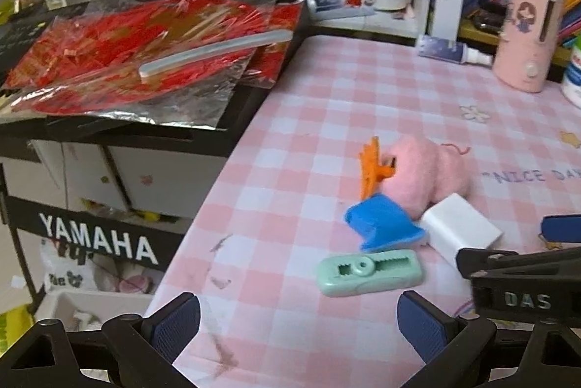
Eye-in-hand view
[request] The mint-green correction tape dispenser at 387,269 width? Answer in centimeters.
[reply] ~2.5cm.
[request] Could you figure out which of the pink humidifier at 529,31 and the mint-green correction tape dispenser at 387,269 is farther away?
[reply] The pink humidifier.
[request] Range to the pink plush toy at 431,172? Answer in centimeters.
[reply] ~26.0cm.
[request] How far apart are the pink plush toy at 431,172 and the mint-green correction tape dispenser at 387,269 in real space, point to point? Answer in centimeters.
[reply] ~8.2cm.
